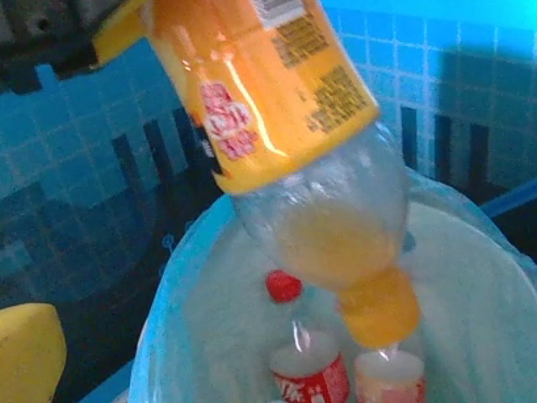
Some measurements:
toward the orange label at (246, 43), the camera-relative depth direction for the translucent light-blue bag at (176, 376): closer
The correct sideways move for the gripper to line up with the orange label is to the left.
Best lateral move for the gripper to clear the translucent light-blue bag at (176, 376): right.
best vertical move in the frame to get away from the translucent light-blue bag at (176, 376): up
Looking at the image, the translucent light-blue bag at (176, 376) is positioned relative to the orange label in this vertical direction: down.
